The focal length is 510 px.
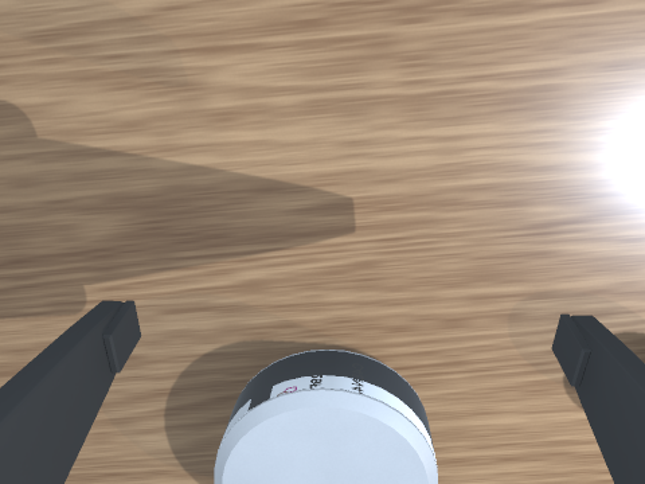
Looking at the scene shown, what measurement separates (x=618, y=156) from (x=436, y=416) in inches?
4.96

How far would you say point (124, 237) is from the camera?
200 millimetres

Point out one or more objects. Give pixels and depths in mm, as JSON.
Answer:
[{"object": "can", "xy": [327, 425], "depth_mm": 180}]

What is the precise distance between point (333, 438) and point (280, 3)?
0.491ft

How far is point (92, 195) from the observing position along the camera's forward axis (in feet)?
0.639

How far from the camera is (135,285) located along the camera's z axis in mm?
206

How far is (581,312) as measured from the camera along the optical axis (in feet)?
0.648

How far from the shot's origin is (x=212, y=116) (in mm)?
182

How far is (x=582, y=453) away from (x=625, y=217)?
10.8 cm

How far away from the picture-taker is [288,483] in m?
0.190

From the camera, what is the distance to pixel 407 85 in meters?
0.174

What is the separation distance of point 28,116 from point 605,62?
20.0cm

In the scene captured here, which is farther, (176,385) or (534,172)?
(176,385)

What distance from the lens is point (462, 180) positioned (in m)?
0.183

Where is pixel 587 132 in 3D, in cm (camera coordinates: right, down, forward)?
(9.3, -3.8, 17.5)

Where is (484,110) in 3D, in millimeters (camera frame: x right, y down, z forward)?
(56, -45, 175)
